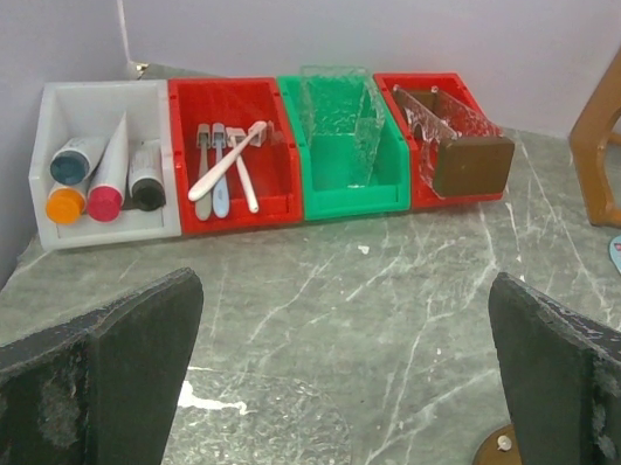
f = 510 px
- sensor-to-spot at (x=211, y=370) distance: 44.5 centimetres
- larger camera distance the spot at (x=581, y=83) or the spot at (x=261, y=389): the spot at (x=581, y=83)
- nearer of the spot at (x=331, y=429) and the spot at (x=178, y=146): the spot at (x=331, y=429)
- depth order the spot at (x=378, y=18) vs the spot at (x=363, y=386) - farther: the spot at (x=378, y=18)
